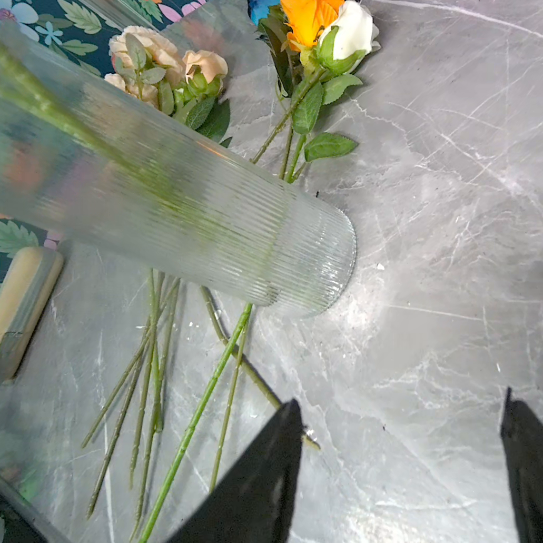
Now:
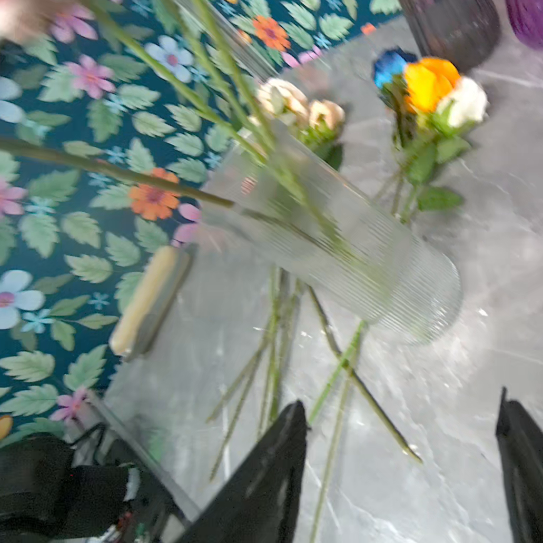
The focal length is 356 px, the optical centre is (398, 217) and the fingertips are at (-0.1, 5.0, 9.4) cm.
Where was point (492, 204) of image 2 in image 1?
[387, 144]
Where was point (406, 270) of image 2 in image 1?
[287, 233]
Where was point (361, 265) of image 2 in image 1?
[225, 235]
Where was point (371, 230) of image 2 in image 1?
[236, 192]
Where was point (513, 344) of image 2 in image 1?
[413, 297]
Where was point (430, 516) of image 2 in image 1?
[329, 508]
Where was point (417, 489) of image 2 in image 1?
[315, 479]
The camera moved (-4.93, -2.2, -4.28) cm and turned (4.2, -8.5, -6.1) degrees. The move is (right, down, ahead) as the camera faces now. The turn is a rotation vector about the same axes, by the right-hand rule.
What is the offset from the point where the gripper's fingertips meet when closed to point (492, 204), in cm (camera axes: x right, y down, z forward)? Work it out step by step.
In image 1: (387, 144)
Lens distortion: small
Corrected for the turn = (387, 144) rotated by (-4.2, 8.5, 6.1) degrees = (446, 172)
Parallax in x = 446 − 492 = -46 px
Pixels from centre = 446 − 398 = 48 px
Depth = (focal length × move right − pixels from centre × move ahead) ÷ parallax = (356 × (-4.93) − 48 × (-4.28)) ÷ (-46) = (-1755.08 − (-205.44)) ÷ (-46) = -1549.64 ÷ (-46) = 33.7 cm
Right of the camera = (x − centre x) × depth ÷ focal length = (492 − 398) × 33.7 ÷ 356 = 8.9 cm
Down from the camera = (y − centre y) × depth ÷ focal length = (204 − 217) × 33.7 ÷ 356 = -1.2 cm
Offset = (right, down, depth) − fingertips = (8.9, -1.2, 33.7) − (-0.1, 5.0, 9.4) = (9.0, -6.2, 24.3) cm
Would the fingertips close on that exact spot? no
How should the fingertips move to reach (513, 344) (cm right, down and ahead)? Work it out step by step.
In image 1: (413, 297)
Lens distortion: small
Corrected for the turn = (413, 297) rotated by (-4.2, 8.5, 6.1) degrees = (457, 330)
Parallax in x = 457 − 513 = -56 px
Pixels from centre = 457 − 398 = 59 px
Depth = (focal length × move right − pixels from centre × move ahead) ÷ parallax = (356 × (-4.93) − 59 × (-4.28)) ÷ (-56) = (-1755.08 − (-252.52)) ÷ (-56) = -1502.56 ÷ (-56) = 26.8 cm
Right of the camera ≈ 8.6 cm
Down from the camera ≈ 9.0 cm
Offset = (right, down, depth) − fingertips = (8.6, 9.0, 26.8) − (-0.1, 5.0, 9.4) = (8.7, 4.0, 17.4) cm
Would the fingertips close on that exact spot? no
